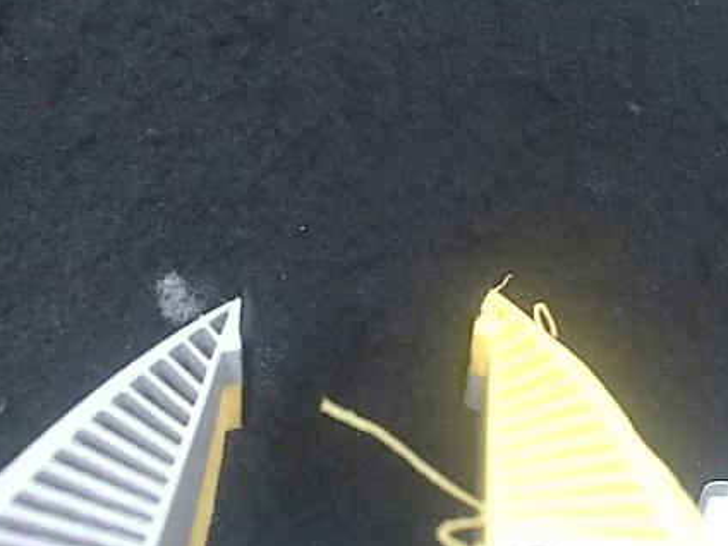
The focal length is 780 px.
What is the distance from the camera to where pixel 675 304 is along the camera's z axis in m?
0.216

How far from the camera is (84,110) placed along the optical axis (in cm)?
17.4

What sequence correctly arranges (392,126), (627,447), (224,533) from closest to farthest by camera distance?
(627,447)
(224,533)
(392,126)

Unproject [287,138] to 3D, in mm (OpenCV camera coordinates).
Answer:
(-19, -33, 188)

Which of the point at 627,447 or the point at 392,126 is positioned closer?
the point at 627,447

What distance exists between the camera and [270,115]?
18.9 centimetres

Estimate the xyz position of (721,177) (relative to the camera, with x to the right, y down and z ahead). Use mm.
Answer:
(106, -28, 235)

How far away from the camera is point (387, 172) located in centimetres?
19.6

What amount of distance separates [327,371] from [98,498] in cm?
8.5

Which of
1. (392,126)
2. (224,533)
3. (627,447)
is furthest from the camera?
(392,126)

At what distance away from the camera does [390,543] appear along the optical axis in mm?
173

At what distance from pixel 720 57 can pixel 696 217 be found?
0.059 metres

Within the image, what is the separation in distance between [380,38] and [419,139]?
0.099ft

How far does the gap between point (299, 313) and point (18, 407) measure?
0.061 metres

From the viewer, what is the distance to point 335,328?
18.1cm

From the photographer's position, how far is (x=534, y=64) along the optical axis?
22.2 centimetres

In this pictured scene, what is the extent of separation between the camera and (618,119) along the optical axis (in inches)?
8.95

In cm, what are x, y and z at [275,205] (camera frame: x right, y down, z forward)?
(-2.1, -1.6, 18.3)

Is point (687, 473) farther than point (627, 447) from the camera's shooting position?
Yes

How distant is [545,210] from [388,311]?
55 millimetres

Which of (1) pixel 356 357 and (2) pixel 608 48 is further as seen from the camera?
(2) pixel 608 48

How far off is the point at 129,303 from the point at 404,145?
0.079 metres

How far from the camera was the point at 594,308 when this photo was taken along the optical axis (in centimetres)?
20.6
